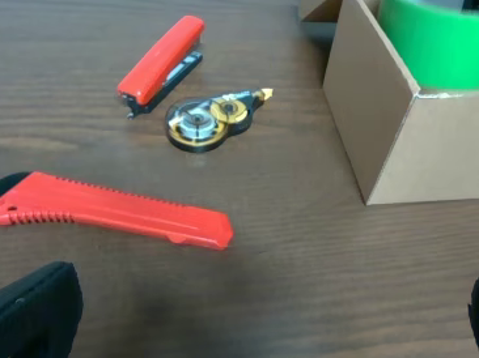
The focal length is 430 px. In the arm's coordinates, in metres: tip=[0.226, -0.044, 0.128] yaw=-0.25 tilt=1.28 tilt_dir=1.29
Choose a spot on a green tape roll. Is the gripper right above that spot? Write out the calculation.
Green tape roll: pixel (448, 38)
Going straight down, the gripper lands: below the picture
Error right in the picture ~ 0.118 m
Error up in the picture ~ 0.197 m
Picture right, in the arm's axes = (cos(yaw), sin(yaw)) = (cos(-0.25), sin(-0.25)) = (0.969, -0.247)
Picture up, in the arm's axes = (-sin(yaw), cos(yaw)) = (0.247, 0.969)
Move = error right * picture right + error up * picture up = 0.118 * (0.969, -0.247) + 0.197 * (0.247, 0.969) = (0.163, 0.162) m
Goal = tip + move = (0.226, -0.044) + (0.163, 0.162) = (0.389, 0.118) m
Distance to move = sqrt(0.163**2 + 0.162**2) = 0.230 m
Lined up (within 0.02 m)? 0.230 >= 0.02, so no
